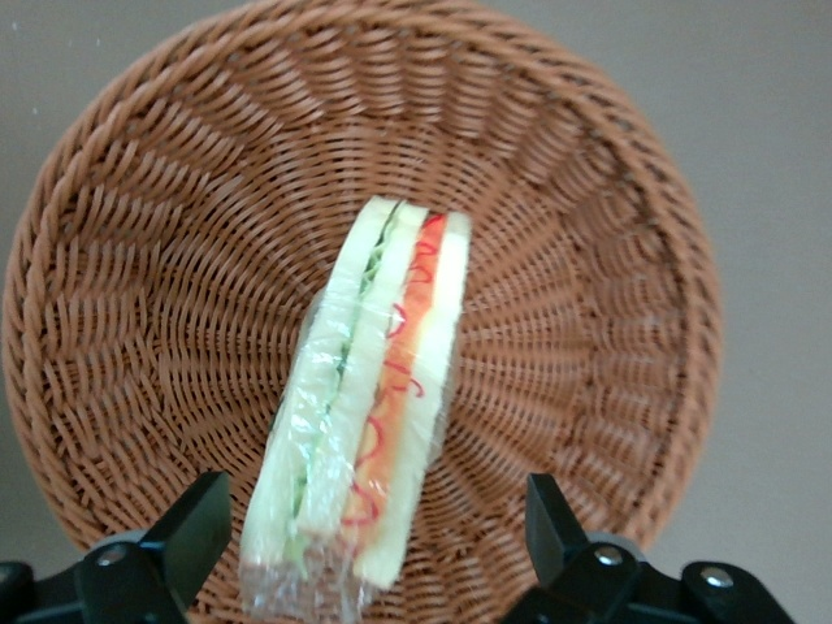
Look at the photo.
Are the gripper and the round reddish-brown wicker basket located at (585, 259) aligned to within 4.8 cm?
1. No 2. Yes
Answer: 1.
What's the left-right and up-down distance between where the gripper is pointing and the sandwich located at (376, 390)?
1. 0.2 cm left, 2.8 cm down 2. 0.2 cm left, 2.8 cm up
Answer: 2.
